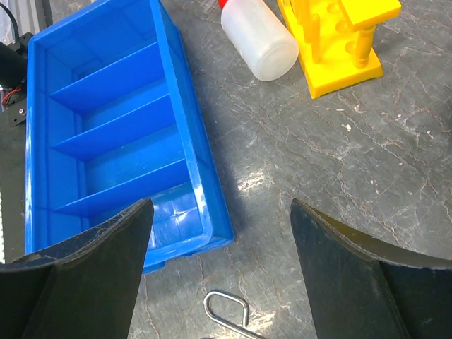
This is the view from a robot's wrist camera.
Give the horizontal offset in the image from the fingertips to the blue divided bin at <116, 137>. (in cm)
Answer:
left 13.6 cm
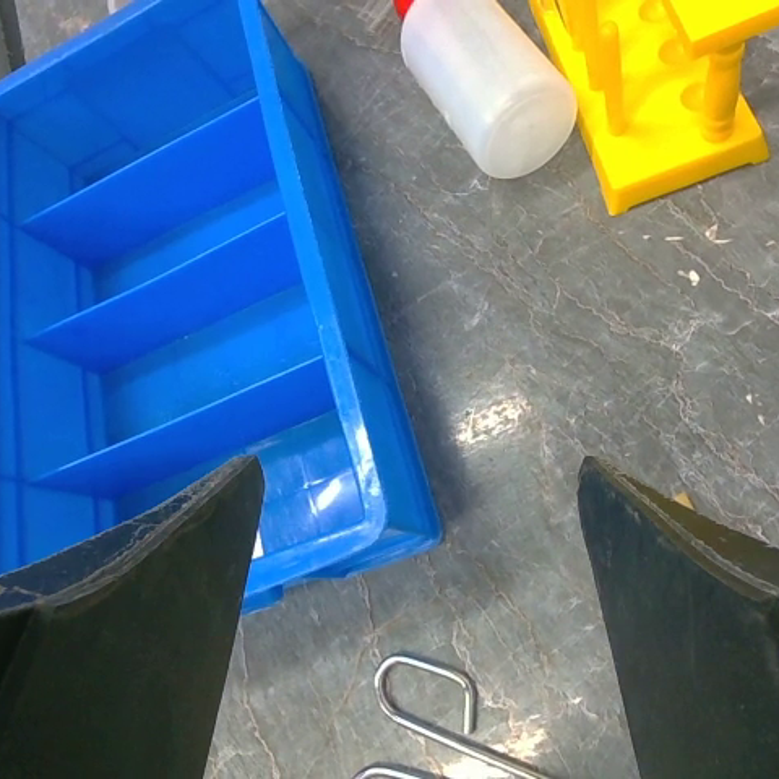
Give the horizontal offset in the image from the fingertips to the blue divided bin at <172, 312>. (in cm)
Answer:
left 14.1 cm
